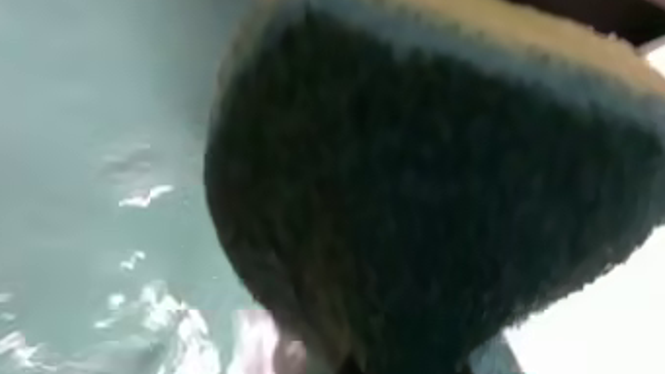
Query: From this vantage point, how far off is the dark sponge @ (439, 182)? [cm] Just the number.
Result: 7.7
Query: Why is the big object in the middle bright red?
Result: It isn't bright red; its large face is dark, nearly black.
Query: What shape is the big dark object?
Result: Roughly a rounded wedge
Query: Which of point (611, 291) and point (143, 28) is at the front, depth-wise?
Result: point (143, 28)
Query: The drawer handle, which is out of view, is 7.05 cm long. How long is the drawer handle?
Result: 7.05 cm
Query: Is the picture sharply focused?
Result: No, the picture is blurry.
